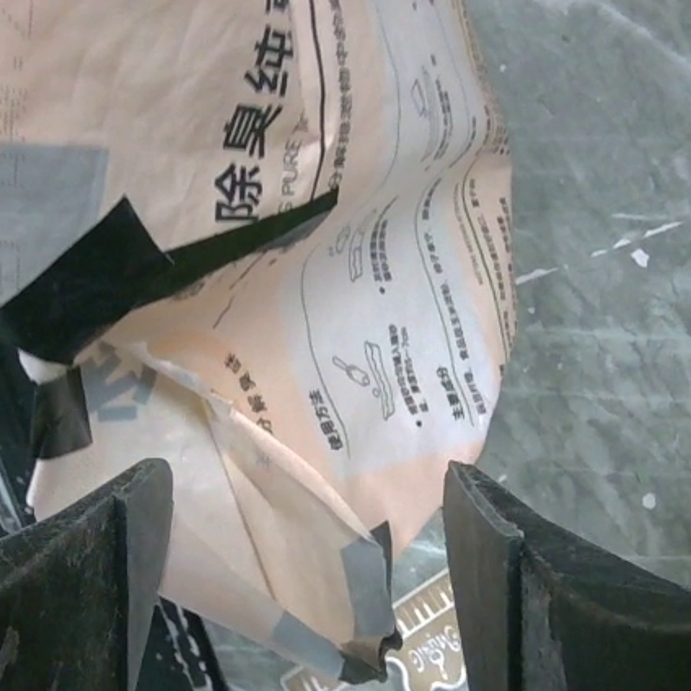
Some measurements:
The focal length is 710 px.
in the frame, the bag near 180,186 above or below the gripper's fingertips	above
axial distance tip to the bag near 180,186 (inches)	1.2
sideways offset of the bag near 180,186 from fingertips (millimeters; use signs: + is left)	+23
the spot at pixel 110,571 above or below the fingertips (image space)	below
